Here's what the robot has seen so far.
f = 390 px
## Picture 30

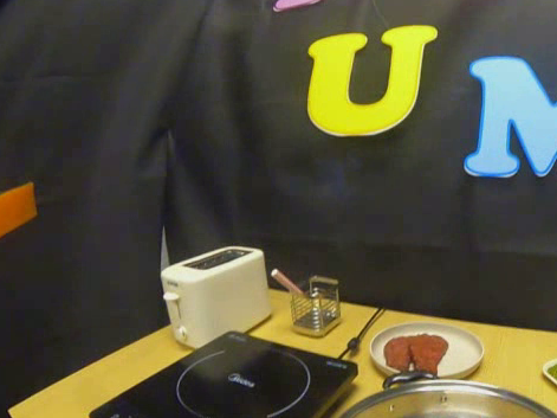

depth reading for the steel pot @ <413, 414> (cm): 37.6
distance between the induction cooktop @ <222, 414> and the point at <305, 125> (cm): 76.8
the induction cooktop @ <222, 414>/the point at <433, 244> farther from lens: point at <433, 244>
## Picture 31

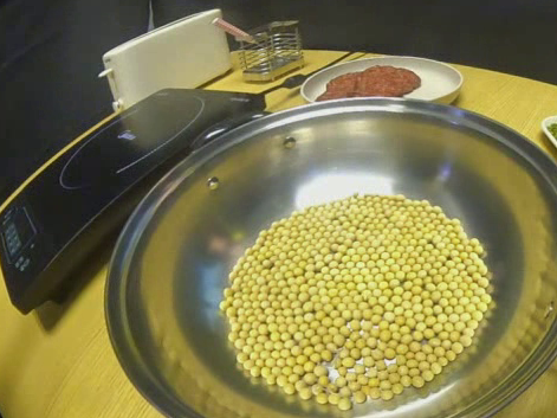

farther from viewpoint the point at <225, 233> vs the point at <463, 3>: point at <463, 3>
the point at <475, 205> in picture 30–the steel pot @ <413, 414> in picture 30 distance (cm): 53.1
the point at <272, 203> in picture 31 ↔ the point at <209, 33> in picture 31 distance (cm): 52.4
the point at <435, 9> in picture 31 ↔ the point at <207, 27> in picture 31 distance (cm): 40.1
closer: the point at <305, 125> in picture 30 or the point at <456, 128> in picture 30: point at <456, 128> in picture 30
